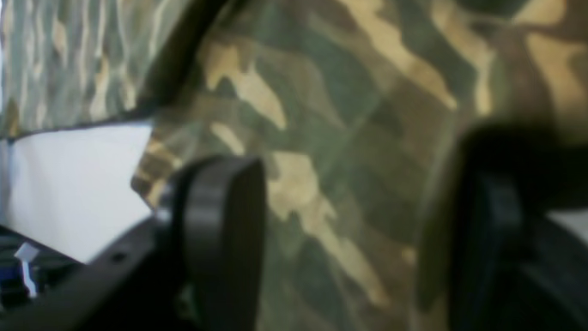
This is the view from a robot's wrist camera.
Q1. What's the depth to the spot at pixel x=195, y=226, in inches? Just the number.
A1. 3.3

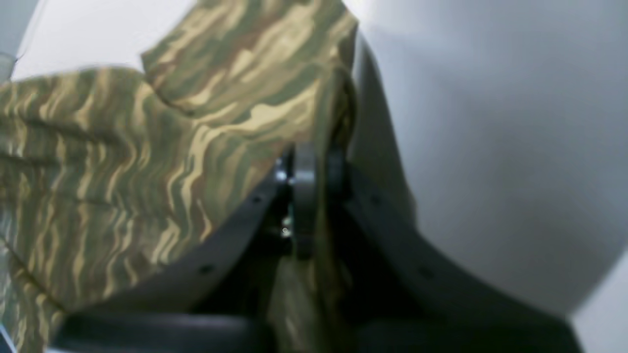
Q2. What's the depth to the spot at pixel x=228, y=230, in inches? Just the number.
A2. 2.9

